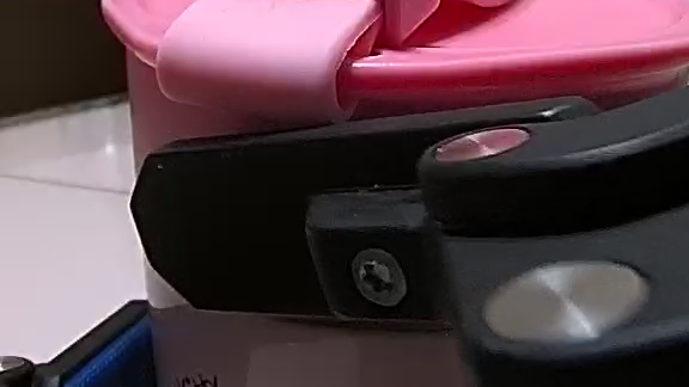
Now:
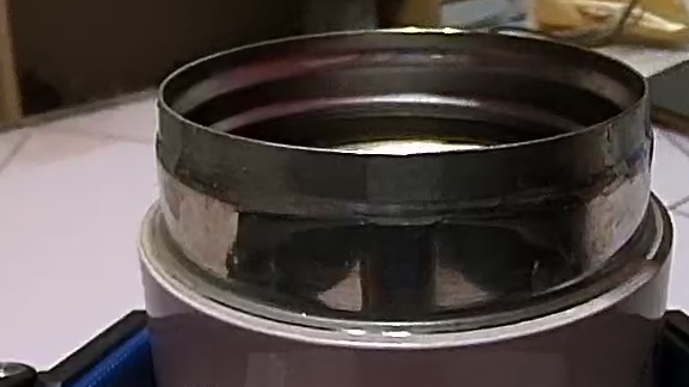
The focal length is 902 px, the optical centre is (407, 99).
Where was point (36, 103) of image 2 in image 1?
out of view
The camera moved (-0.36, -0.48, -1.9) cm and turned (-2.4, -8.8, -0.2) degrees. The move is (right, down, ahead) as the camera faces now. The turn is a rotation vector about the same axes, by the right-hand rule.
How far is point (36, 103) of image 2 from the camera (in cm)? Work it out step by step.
Match in image 1: out of view, so can't triangulate
Estimated depth ≈ 108.0 cm
